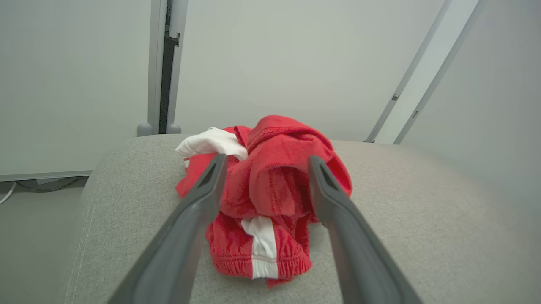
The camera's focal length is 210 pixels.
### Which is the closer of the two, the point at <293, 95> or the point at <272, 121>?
The nearer one is the point at <272, 121>.

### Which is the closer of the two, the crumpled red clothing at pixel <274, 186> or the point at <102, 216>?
The nearer one is the crumpled red clothing at pixel <274, 186>.

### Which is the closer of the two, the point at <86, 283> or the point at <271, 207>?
The nearer one is the point at <271, 207>.

